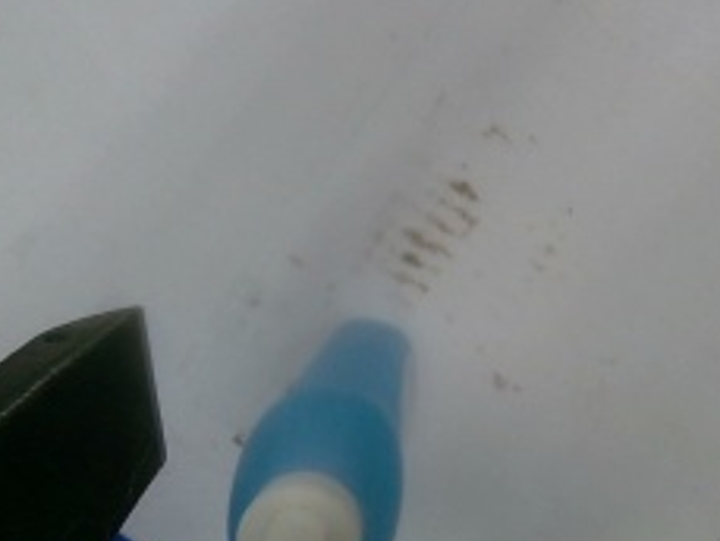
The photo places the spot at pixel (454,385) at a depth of 14.2 inches.
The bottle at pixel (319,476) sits 7.4 inches from the camera.
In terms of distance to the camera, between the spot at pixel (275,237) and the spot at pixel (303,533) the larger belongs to the spot at pixel (275,237).
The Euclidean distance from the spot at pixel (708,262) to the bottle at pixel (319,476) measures 10.0 inches.
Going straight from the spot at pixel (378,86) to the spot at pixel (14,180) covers 7.8 inches.
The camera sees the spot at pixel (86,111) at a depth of 14.7 inches.
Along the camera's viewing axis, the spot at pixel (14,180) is 14.9 inches out.
